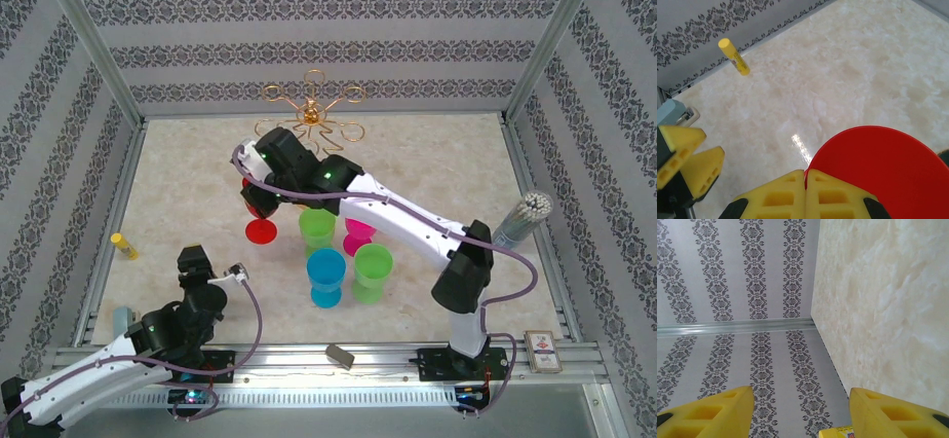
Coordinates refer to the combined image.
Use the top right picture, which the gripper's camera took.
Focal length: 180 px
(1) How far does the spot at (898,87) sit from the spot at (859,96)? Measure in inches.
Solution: 3.4
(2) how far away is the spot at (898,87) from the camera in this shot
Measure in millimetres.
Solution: 384
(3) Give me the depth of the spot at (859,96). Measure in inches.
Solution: 15.3
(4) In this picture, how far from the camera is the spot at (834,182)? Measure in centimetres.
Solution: 7.5
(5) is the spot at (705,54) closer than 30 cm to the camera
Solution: no
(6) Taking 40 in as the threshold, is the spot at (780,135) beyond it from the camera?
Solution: no
